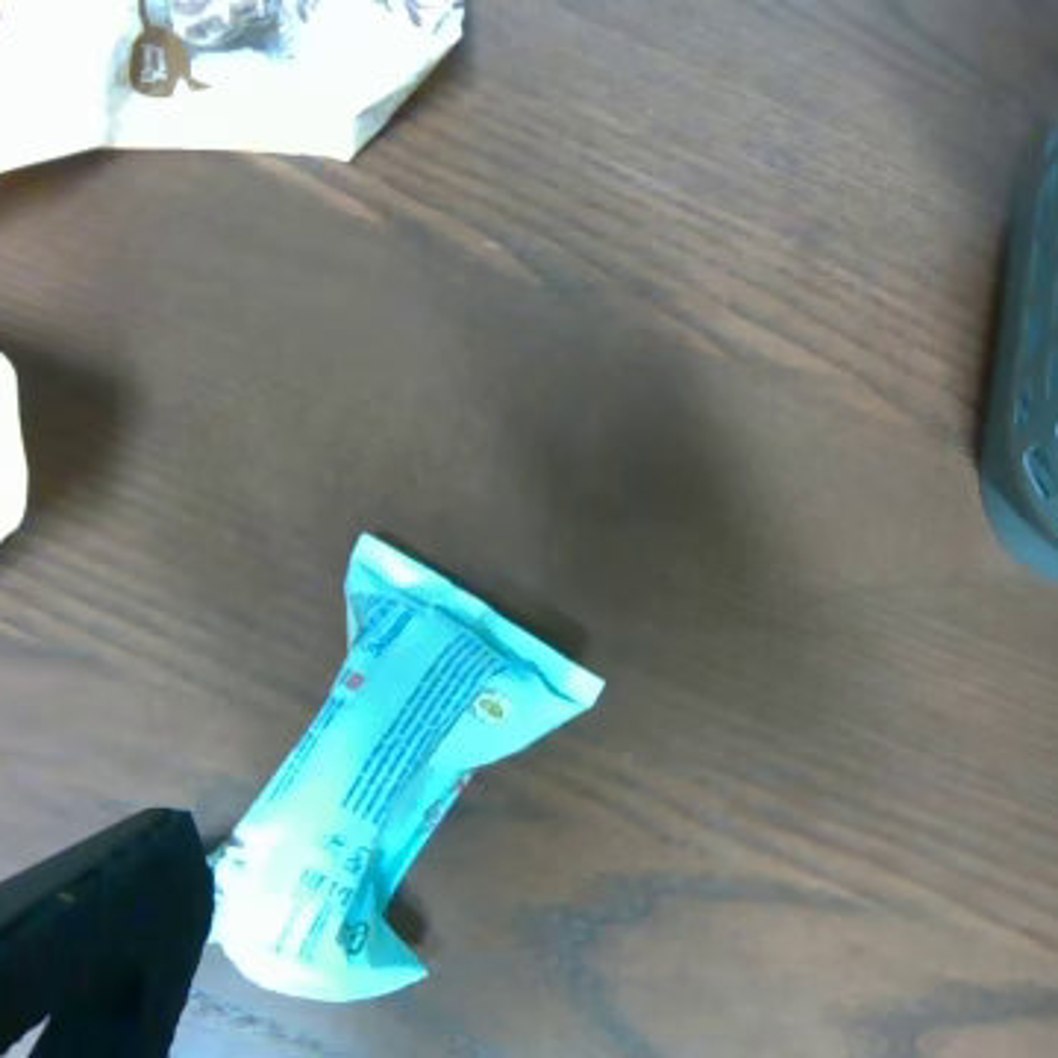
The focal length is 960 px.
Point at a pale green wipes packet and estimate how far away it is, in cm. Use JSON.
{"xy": [454, 689], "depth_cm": 25.9}
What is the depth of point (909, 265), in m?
0.41
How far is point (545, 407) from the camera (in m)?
0.34
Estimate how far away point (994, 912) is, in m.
0.32
